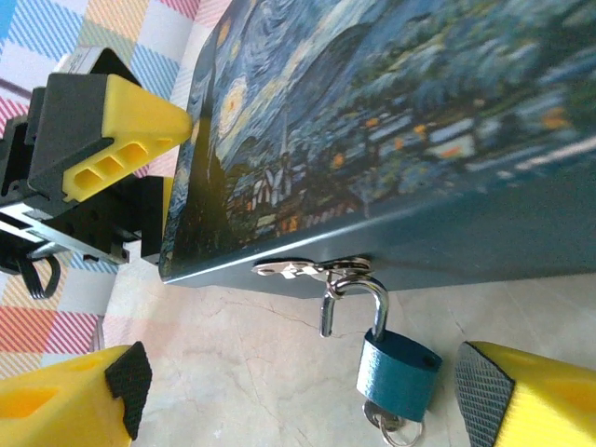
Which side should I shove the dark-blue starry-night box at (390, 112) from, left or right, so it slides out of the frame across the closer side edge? left
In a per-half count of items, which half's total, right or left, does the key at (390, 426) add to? right
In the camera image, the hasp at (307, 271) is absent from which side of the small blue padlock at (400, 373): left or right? right
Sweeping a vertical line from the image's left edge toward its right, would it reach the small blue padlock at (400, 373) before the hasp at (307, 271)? no
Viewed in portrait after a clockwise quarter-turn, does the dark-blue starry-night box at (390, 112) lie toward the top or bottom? bottom
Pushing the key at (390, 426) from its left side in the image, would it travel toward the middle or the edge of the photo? the edge
